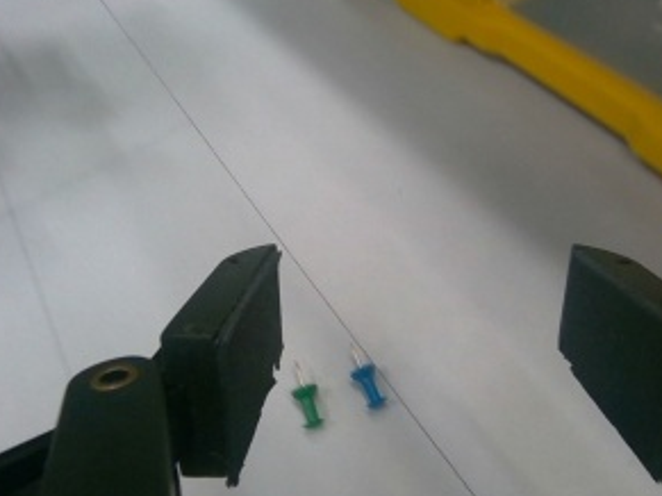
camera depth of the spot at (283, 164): 0.234 m
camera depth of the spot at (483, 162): 0.216 m
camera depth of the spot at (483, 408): 0.158 m
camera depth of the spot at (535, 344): 0.166 m
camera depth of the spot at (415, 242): 0.199 m
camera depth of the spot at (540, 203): 0.199 m
